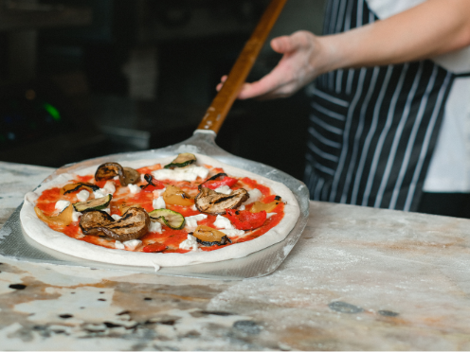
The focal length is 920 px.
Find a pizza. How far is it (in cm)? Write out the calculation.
Location: (160, 212)
Edge pixels: (20, 214), (298, 210)
Apparent size = sqrt((298 - 20)^2 + (214 - 210)^2) = 278 px
Actual size: about 32.9 cm
Depth = focal length * actual size / apparent size = 920 * 32.9 / 278 = 108.9 cm
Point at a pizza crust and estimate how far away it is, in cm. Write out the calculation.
Location: (156, 258)
Edge pixels: (24, 230), (297, 220)
Apparent size = sqrt((297 - 24)^2 + (230 - 220)^2) = 273 px
Actual size: about 29.6 cm
Depth = focal length * actual size / apparent size = 920 * 29.6 / 273 = 99.8 cm
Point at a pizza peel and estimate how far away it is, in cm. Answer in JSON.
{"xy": [195, 144], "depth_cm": 125.9}
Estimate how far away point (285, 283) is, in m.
0.961
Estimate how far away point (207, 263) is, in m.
0.985
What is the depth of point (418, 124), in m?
1.558
